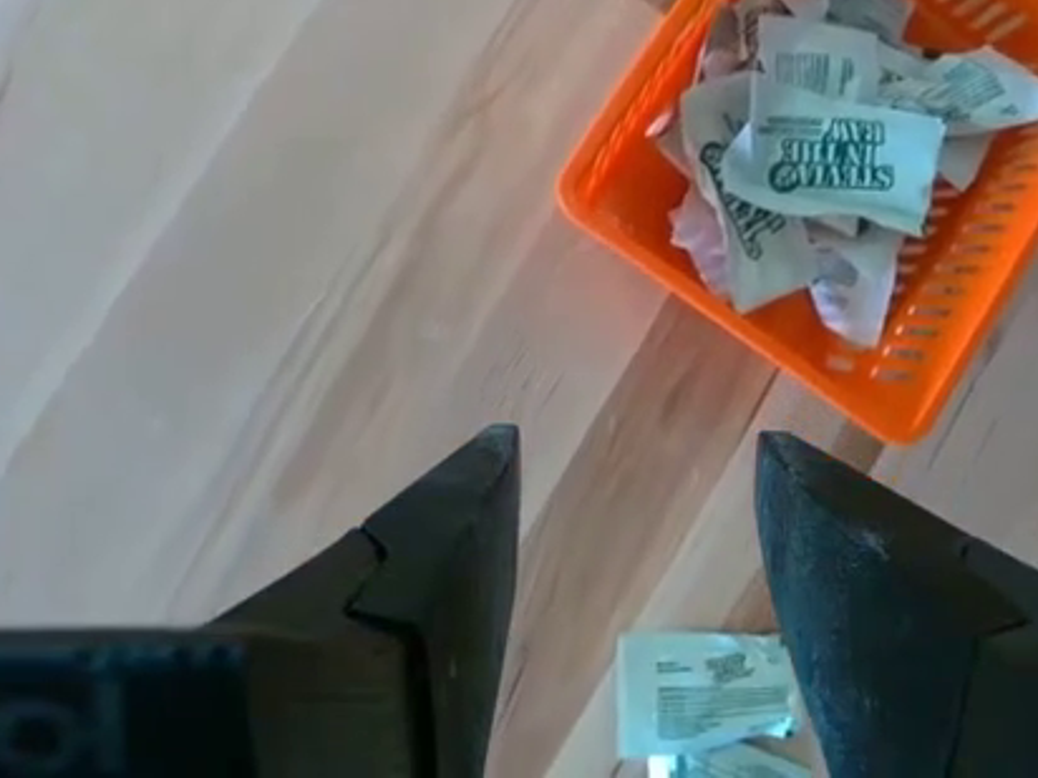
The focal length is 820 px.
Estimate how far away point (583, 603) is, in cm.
25.0
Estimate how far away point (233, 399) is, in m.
0.233
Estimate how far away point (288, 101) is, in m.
0.236
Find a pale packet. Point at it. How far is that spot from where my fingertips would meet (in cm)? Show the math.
Where the fingertips would meet: pixel (651, 475), depth ~ 11.0 cm
Pale packet: pixel (840, 159), depth ~ 21.6 cm
Forward = object depth - fingertip depth = 21.6 - 11.0 = 10.6 cm
Right of the fingertips ~ 6.0 cm
Down from the fingertips ~ -6.5 cm
Distance = sqrt(forward**2 + right**2 + down**2) = sqrt(10.6**2 + 6.0**2 + (-6.5)**2) = 13.8 cm
